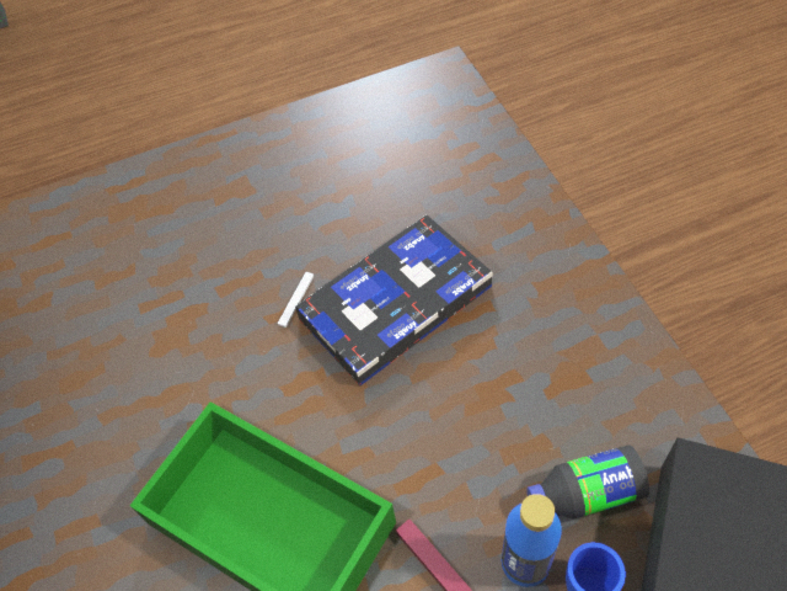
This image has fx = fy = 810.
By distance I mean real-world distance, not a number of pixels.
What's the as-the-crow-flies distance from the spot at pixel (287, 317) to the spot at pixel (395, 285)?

146 millimetres

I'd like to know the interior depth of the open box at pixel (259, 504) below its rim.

52 millimetres

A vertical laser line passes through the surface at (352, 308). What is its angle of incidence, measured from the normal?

0 deg

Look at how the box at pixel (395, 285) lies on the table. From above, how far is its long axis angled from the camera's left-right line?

39 deg

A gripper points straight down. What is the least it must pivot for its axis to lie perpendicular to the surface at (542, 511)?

0 deg

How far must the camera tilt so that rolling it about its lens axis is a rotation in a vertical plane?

56 deg

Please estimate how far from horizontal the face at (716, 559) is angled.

0 deg

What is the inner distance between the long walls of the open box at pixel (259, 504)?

123 millimetres

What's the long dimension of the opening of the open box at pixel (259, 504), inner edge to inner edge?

226 millimetres

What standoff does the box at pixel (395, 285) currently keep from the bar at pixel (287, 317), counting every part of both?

11 millimetres

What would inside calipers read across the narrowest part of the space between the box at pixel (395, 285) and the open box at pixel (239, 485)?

122 millimetres

